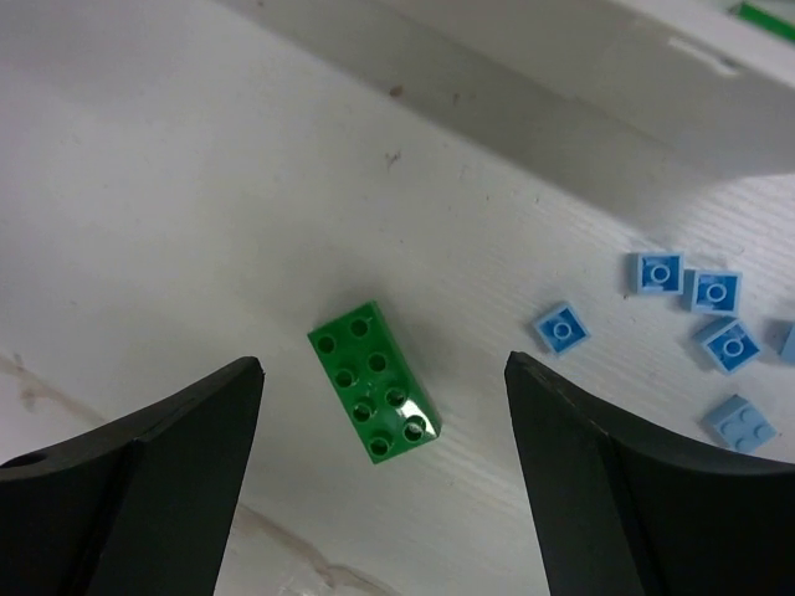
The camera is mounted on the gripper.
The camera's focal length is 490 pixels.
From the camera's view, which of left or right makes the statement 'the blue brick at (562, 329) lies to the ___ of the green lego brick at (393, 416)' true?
right

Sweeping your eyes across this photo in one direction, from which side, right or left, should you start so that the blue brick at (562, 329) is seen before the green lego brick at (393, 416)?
right

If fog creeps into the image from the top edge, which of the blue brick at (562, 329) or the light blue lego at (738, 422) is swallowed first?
the blue brick

